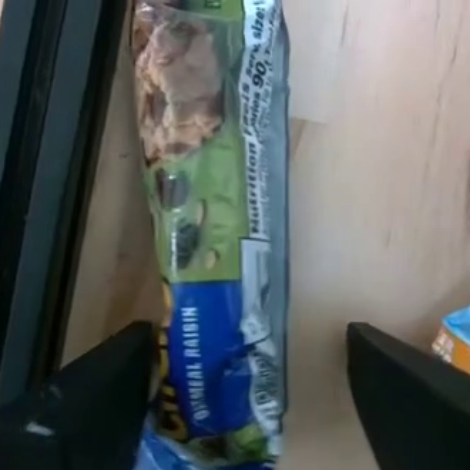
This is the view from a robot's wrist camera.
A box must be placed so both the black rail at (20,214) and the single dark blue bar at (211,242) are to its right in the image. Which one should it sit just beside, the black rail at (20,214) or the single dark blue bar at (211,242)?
the black rail
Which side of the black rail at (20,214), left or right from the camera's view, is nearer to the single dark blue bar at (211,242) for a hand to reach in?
right
